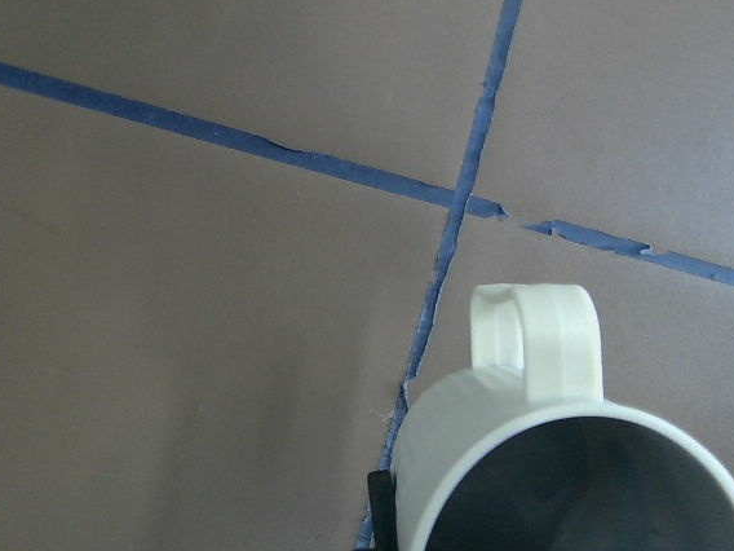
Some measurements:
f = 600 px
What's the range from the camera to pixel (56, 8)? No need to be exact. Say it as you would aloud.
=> Twenty-eight centimetres.
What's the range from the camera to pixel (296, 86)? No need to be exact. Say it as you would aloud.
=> Thirty centimetres.
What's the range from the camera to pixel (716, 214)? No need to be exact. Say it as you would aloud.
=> Thirty-seven centimetres.
